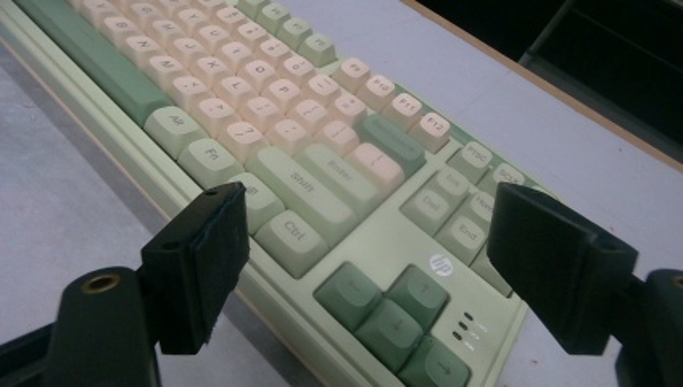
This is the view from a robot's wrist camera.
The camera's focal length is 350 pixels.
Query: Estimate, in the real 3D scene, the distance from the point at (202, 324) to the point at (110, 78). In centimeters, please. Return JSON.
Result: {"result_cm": 13.5}
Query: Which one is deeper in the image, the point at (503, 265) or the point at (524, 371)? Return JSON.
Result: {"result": "point at (524, 371)"}
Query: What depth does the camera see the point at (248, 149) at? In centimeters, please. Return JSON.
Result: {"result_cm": 14.8}
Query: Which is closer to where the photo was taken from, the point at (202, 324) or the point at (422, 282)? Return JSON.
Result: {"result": "point at (202, 324)"}
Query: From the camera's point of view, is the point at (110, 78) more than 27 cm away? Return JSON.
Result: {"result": false}
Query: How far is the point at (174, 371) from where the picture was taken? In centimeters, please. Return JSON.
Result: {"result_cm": 11.1}
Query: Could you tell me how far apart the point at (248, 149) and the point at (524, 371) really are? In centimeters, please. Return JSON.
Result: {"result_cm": 15.4}
